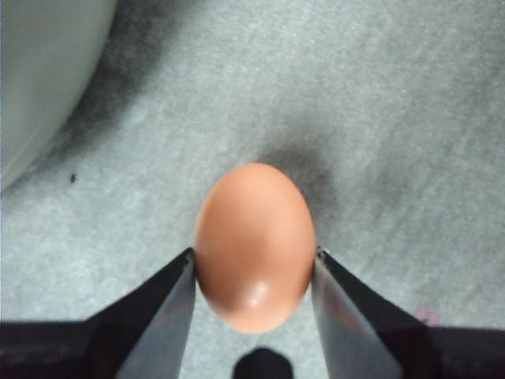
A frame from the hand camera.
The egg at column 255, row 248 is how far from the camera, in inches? 4.3 in.
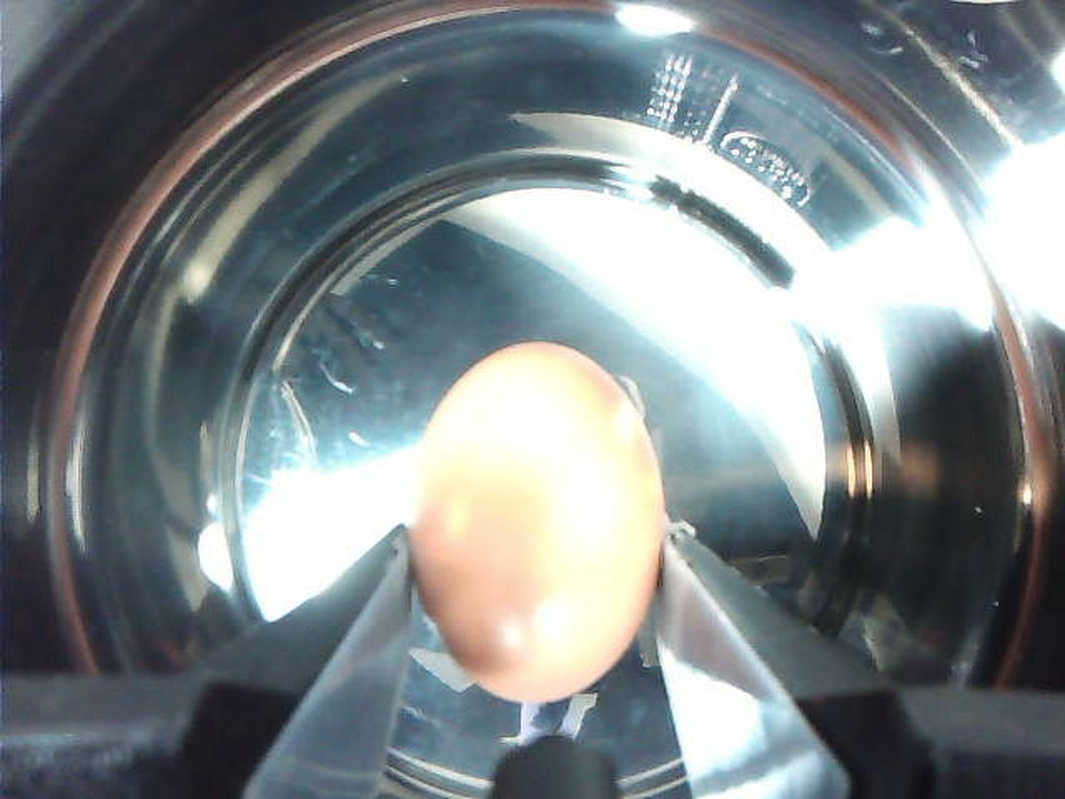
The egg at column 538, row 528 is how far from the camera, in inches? 4.2 in.
